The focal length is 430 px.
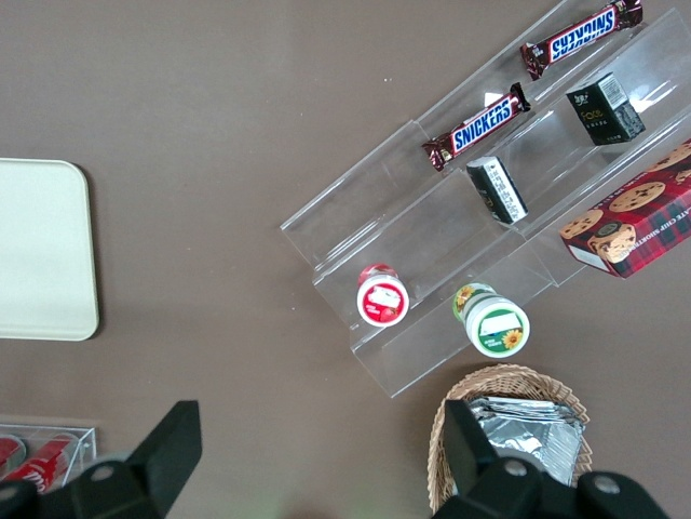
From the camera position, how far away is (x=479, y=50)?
54.4cm

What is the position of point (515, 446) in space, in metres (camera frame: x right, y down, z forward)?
(0.223, 0.259, 0.588)

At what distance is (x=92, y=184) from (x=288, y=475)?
1.660ft

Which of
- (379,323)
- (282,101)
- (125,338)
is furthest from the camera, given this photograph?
(125,338)

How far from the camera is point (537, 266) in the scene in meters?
0.50

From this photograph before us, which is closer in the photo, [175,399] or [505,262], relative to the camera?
[505,262]

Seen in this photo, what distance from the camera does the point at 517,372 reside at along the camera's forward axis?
1.951ft

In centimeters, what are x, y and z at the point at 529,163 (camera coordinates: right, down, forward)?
(23.6, -12.3, 57.3)

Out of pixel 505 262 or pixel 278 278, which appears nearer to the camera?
pixel 505 262

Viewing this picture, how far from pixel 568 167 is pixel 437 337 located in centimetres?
28.6

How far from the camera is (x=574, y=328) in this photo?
24.28 inches

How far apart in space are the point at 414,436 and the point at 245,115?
51.9 cm

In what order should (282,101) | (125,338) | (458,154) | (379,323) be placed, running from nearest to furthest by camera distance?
(379,323), (458,154), (282,101), (125,338)

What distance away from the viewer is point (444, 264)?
597 mm

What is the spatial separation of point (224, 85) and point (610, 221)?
464 mm

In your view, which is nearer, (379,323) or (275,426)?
(379,323)

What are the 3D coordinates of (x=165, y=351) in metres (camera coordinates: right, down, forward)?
(-0.270, 0.139, 0.624)

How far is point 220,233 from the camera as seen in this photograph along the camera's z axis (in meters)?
0.59

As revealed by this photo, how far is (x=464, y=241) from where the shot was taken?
595 millimetres

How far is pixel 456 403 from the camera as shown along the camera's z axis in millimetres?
132

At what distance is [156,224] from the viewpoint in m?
0.58

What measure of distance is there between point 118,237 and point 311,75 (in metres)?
0.34

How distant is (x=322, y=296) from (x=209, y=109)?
287mm
